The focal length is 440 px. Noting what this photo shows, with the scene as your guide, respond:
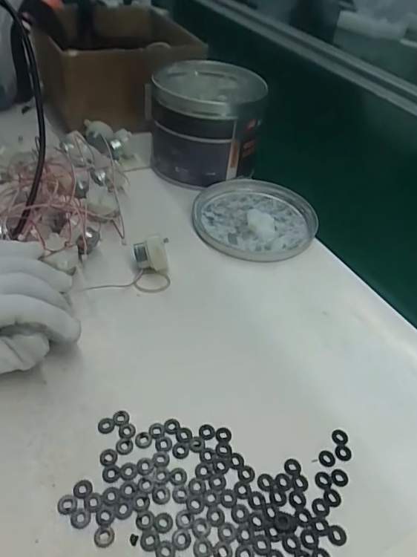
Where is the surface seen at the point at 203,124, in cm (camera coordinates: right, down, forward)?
(-0.5, -15.8, 44.7)

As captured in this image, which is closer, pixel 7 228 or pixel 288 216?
pixel 7 228

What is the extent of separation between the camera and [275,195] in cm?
50.7

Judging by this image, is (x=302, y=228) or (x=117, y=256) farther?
(x=302, y=228)

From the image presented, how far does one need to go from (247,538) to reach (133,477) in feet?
0.24

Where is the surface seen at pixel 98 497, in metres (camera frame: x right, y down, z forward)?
(-0.064, 0.126, 0.252)

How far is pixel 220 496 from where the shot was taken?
0.850 ft

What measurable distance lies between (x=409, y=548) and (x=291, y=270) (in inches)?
9.12

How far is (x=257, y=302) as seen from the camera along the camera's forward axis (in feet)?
1.26

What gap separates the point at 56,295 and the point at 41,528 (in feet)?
0.49

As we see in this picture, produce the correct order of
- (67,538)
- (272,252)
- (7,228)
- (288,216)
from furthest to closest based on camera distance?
(288,216), (272,252), (7,228), (67,538)

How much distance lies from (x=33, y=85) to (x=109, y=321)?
381mm

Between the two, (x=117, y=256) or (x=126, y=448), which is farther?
(x=117, y=256)

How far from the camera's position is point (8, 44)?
0.50 meters

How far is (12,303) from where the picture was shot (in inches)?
11.40

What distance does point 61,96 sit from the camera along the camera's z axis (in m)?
0.54

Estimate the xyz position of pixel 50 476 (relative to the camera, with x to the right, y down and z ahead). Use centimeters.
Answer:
(-9.4, 11.7, 25.7)

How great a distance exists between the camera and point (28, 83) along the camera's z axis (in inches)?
22.07

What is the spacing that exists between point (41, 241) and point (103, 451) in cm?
17.2

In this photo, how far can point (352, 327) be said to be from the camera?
0.36 metres

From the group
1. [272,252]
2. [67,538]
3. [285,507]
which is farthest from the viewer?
[272,252]

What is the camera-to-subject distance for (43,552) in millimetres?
229

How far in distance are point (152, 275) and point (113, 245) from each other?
0.06m
